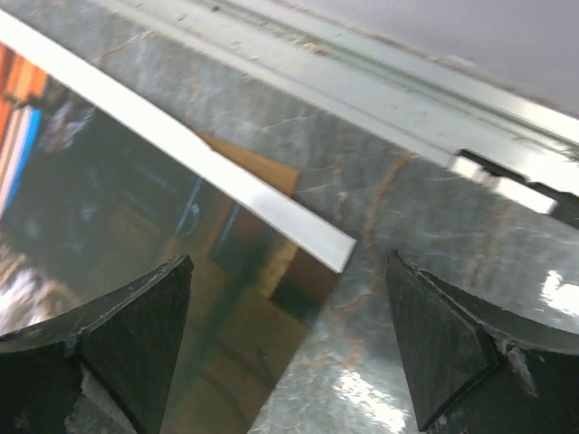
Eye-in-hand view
1. depth of the point at 414,341
Give it in centimetres.
11.5 centimeters
2. Depth estimate for the point at 79,146, please. Give it in centimetres.
22.9 centimeters
3. Camera-to-point at 33,227 range? Give it in centimetres.
24.5 centimeters
4. What's the distance to the point at 251,50 from the camera position? Give it in centimetres.
23.4 centimeters
5. Tell me the distance from the viewpoint to the point at 276,115. Give it in centimetres.
17.5 centimeters
